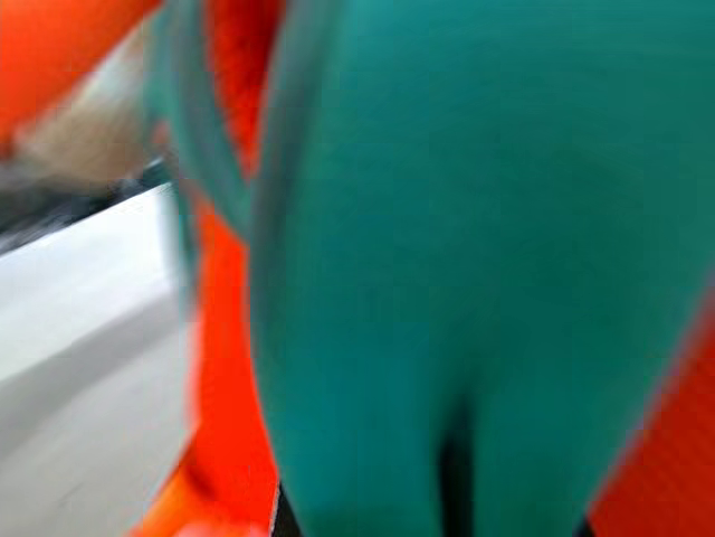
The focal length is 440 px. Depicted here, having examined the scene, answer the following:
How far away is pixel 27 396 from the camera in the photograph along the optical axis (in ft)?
1.134

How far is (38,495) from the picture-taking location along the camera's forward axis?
10.71 inches

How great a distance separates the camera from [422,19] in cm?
5.1

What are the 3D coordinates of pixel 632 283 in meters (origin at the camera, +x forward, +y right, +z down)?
(0.055, 0.036, 0.002)

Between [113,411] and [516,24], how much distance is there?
351 millimetres

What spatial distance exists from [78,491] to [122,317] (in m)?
0.171

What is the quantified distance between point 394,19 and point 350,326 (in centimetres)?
3.7

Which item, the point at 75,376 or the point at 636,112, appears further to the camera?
the point at 75,376

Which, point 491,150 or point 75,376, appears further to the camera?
point 75,376

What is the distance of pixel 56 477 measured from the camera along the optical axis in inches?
10.99

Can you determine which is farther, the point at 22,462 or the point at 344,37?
the point at 22,462

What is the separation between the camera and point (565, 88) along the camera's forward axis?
51 millimetres

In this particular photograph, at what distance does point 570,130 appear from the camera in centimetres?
5.3

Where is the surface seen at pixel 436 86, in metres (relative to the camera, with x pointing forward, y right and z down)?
(0.053, 0.010, -0.022)

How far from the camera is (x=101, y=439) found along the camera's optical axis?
0.972 ft

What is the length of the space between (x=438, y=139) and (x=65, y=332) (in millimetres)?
451

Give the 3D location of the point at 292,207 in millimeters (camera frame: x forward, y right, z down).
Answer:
(57, -8, -8)

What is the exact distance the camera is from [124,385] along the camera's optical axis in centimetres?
33.2

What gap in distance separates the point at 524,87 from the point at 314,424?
50 millimetres

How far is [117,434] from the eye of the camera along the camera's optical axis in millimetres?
296
